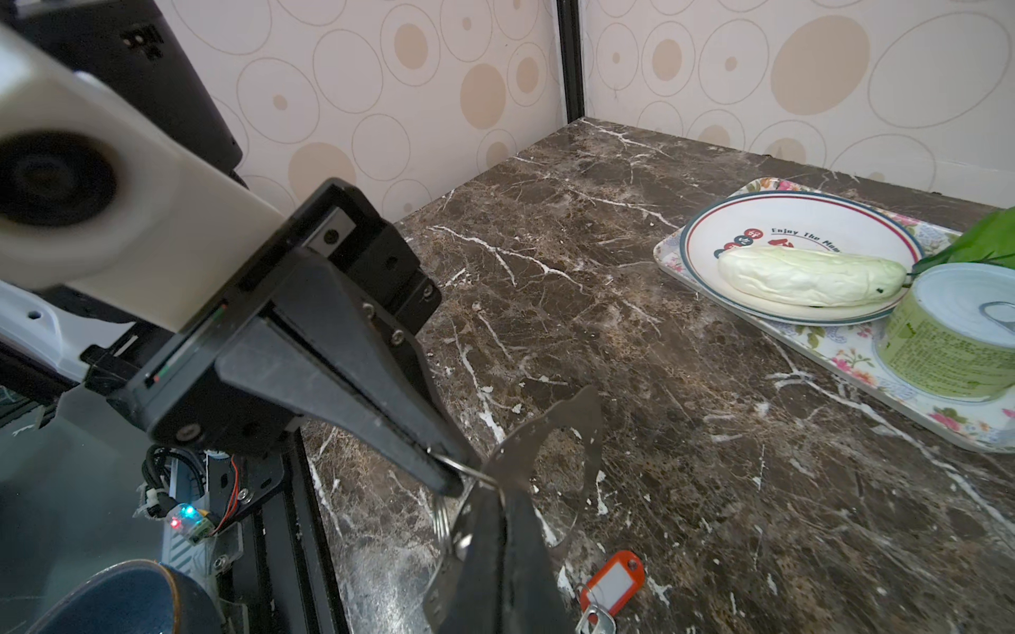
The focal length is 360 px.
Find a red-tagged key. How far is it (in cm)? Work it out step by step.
Location: (615, 584)
Opposite edges: (597, 603), (638, 558)
Apparent size = √((638 − 597)² + (603 − 558)²) = 61 px
Physical size ≈ 3.9 cm
Distance = focal length × physical size / apparent size = 360 × 3.9 / 61 = 23.0 cm
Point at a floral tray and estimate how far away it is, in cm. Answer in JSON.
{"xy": [833, 348], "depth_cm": 30.6}
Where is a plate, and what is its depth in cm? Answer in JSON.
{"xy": [780, 218], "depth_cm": 41.1}
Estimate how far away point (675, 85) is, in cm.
62.1
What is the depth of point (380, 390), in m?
0.106
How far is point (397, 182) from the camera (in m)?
0.676
